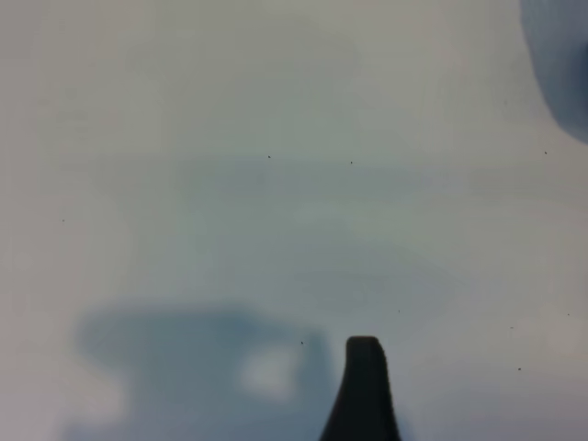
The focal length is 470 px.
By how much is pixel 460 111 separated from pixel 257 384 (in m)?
0.223

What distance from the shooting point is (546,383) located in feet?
0.832

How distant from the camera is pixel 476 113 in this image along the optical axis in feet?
1.084

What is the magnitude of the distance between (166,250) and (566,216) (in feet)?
0.825

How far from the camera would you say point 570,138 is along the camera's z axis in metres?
0.331

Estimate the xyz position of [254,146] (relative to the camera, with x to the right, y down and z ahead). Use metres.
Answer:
(-0.030, -0.041, 0.314)

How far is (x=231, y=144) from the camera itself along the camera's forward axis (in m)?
0.313

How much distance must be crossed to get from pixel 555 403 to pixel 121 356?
233 millimetres

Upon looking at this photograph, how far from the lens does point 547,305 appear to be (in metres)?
0.274

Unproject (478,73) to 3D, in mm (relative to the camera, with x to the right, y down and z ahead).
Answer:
(124, -94, 333)

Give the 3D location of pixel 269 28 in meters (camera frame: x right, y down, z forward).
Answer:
(-0.021, -0.124, 0.328)

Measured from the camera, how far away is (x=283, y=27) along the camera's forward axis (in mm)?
329

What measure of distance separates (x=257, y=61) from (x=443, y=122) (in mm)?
134

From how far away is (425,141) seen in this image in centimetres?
32.4

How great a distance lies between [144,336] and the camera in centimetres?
26.8

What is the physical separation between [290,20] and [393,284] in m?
0.192

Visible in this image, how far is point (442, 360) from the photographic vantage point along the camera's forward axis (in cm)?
25.9

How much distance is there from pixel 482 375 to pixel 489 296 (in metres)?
0.045
